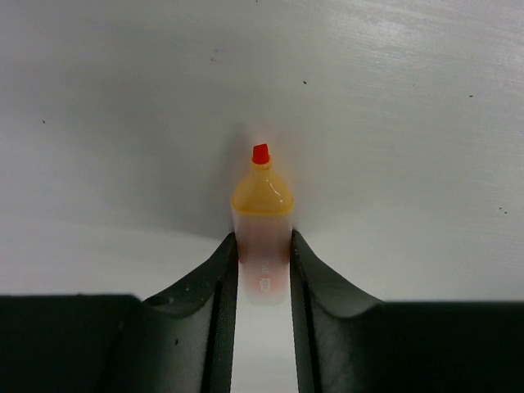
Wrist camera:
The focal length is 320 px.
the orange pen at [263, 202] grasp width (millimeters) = 23
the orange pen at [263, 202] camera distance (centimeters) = 12
